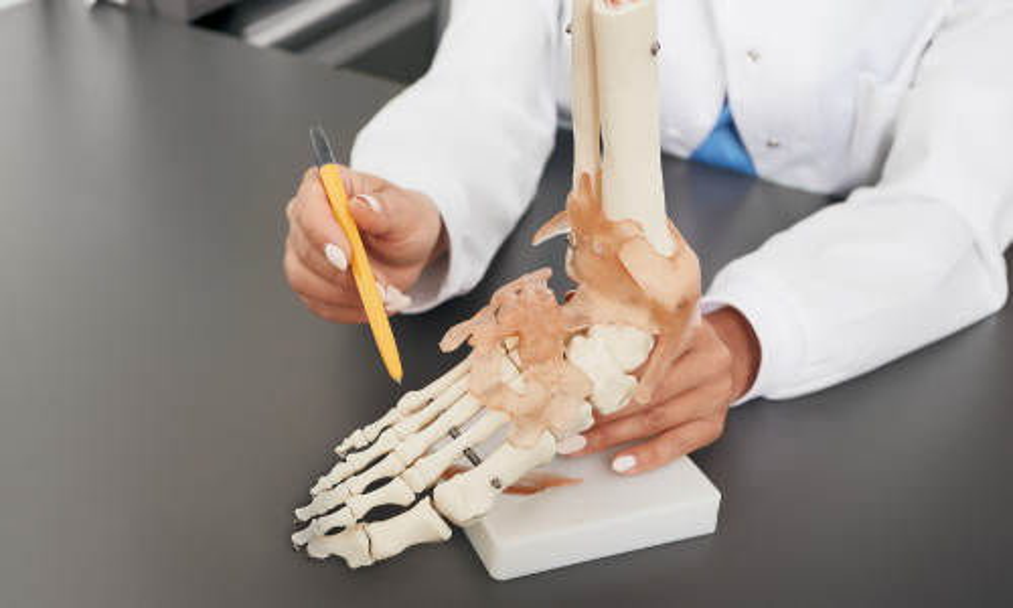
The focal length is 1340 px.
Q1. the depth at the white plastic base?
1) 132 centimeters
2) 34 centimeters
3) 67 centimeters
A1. 3) 67 centimeters

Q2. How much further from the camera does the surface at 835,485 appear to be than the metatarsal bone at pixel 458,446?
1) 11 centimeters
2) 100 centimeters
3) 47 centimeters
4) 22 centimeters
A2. 1) 11 centimeters

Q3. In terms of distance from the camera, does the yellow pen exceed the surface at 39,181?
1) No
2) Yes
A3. 1) No

